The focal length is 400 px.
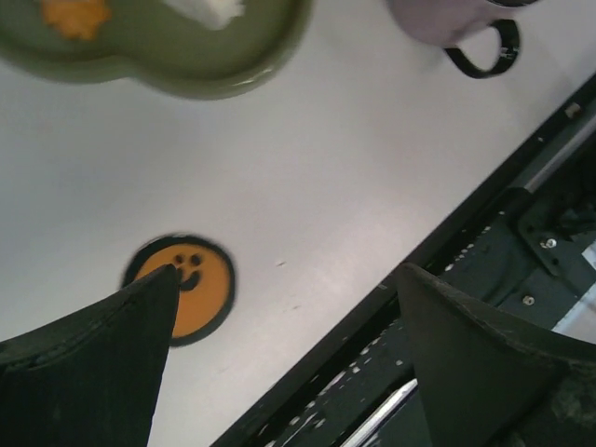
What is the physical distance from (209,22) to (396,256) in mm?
228

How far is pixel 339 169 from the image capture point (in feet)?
1.05

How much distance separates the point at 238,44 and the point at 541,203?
0.934ft

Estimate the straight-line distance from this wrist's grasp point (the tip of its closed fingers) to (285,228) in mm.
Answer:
165

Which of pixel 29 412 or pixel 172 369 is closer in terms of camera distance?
pixel 29 412

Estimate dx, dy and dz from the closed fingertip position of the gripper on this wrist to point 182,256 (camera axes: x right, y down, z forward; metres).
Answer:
(-0.083, 0.007, 0.150)

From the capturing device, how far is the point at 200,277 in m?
0.30

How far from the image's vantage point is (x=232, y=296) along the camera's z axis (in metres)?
0.31

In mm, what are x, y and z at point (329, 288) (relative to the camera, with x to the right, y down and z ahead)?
(25, 52, 326)

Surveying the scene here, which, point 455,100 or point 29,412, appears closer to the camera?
point 29,412

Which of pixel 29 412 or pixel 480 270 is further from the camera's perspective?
pixel 480 270

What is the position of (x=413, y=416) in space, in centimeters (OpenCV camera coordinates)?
(9.9, 16.7, 34.6)

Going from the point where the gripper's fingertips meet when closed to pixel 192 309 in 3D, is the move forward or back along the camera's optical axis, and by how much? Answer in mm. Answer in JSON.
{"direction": "forward", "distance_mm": 154}

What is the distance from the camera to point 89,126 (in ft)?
0.91

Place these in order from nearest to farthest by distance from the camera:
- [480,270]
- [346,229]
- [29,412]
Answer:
[29,412], [346,229], [480,270]

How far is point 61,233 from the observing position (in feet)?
0.92

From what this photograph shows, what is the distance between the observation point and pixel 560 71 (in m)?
0.35

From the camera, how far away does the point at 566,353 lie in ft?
0.22

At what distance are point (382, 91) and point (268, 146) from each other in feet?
0.34

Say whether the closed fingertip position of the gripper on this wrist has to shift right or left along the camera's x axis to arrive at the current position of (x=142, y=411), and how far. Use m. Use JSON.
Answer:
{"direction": "left", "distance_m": 0.040}

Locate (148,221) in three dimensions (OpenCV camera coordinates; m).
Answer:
(-0.110, -0.002, 0.292)

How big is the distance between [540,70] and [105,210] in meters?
0.38

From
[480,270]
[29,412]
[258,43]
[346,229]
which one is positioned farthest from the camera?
[480,270]

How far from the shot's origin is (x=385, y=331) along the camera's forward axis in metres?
0.34

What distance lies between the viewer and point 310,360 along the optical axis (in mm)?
328

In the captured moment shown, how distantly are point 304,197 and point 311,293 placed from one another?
0.08 metres

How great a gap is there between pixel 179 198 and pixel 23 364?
0.788 ft
